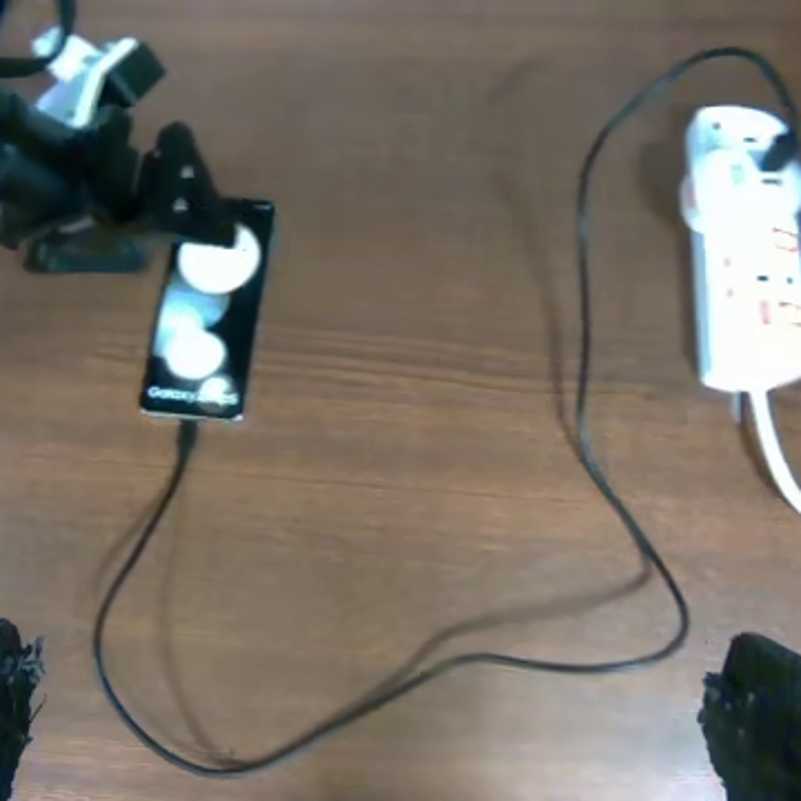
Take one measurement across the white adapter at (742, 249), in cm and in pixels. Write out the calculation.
Real size ≈ 7.0 cm
Endpoints: (694, 251), (799, 247)
Apparent size = √((799 - 694)² + (251 - 247)²) = 105 px
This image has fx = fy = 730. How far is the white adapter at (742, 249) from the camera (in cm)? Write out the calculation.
Depth = focal length · real size / apparent size = 730 · 7.0 / 105 = 48.7 cm
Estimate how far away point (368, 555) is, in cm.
45.1
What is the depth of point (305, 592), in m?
0.445
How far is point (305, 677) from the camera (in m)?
0.430
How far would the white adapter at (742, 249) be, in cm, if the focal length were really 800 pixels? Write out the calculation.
Depth = focal length · real size / apparent size = 800 · 7.0 / 105 = 53.3 cm
